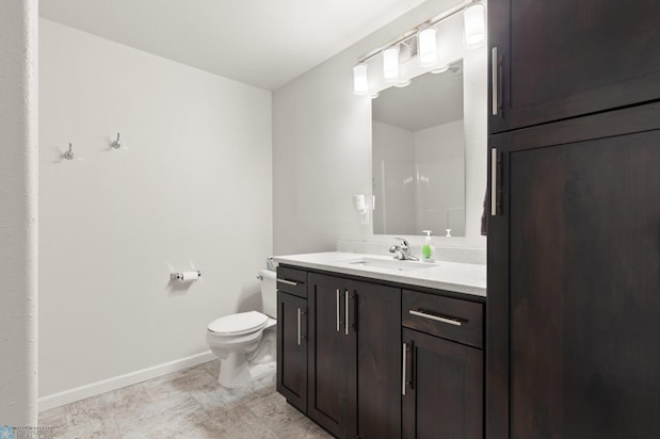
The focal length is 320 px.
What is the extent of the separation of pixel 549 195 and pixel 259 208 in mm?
2640

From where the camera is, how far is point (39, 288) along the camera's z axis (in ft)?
6.96

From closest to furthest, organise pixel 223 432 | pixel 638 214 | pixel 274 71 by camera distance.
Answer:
1. pixel 638 214
2. pixel 223 432
3. pixel 274 71

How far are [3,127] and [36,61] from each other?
0.10 m

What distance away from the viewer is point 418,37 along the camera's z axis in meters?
1.88

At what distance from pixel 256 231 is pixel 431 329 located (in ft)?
7.36

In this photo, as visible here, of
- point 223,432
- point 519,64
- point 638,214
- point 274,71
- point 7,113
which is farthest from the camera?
point 274,71

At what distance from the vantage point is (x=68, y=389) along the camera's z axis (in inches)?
86.7

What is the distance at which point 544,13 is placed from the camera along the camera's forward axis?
913mm

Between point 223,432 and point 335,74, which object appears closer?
point 223,432

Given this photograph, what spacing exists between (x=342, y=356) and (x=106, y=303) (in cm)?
184

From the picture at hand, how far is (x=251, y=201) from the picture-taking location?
314cm

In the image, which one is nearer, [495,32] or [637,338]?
[637,338]

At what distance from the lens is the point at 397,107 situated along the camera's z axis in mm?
2162

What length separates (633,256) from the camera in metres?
0.80

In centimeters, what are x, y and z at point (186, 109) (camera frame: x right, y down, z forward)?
(-121, -93, 272)

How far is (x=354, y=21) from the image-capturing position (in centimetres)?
216

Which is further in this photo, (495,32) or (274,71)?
(274,71)

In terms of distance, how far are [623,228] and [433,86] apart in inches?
55.6

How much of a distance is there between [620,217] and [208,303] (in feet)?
9.22

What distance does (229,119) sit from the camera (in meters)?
2.98

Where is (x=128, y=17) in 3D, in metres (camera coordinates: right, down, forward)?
(-1.30, -1.31, 2.08)

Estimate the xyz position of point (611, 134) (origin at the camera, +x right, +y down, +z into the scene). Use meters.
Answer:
(0.72, -0.22, 0.82)
